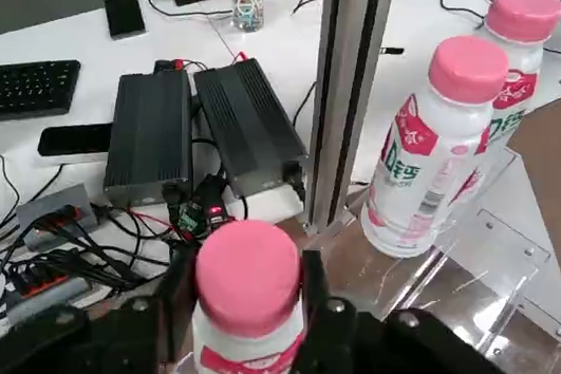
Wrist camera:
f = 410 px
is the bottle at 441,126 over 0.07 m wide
No.
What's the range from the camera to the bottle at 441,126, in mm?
239 mm from the camera.
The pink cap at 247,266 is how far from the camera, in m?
The pink cap at 247,266 sits about 0.141 m away.
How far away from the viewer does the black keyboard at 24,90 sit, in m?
Estimated at 0.775 m.
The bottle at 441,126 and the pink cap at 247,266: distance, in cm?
Estimated: 15.4 cm.
